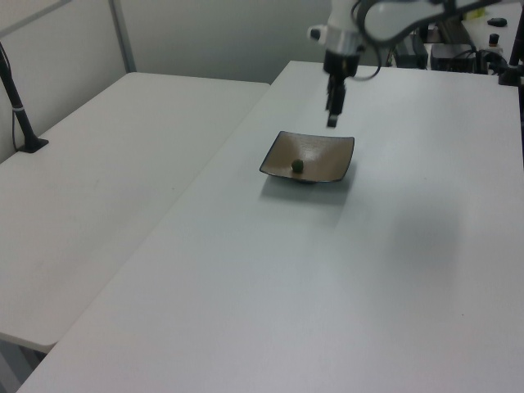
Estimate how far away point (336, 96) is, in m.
1.062
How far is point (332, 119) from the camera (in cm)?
111.0
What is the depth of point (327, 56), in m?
1.070
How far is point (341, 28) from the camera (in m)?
1.014
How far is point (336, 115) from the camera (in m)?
1.103
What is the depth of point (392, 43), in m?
0.916
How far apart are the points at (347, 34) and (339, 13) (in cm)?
4.5
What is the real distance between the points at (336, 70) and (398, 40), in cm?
18.1
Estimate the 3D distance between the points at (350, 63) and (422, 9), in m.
0.216
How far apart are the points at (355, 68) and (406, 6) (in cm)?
21.8
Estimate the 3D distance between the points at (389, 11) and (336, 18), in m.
0.156
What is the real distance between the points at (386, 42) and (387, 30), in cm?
2.5
